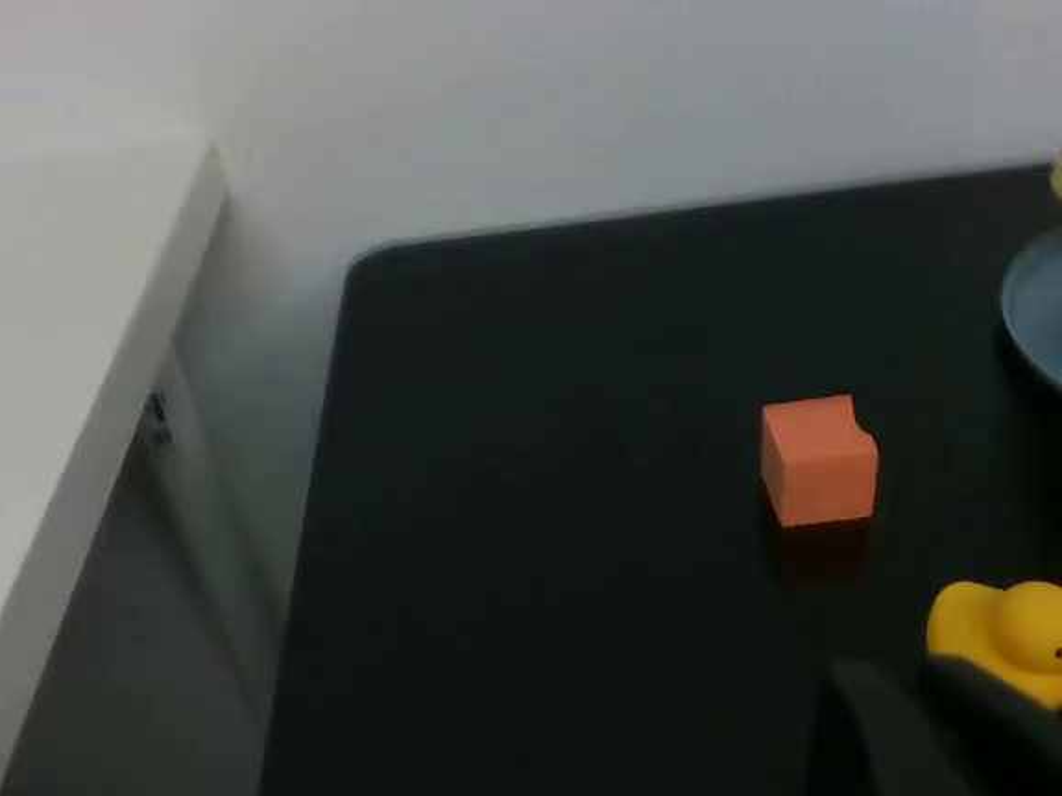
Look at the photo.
Q: What's nearer the camera in this picture, the yellow duck at 1007,632 or the orange cube?
A: The yellow duck is closest.
Q: Determine the physical width of the orange cube.
A: My estimate is 4.6 centimeters.
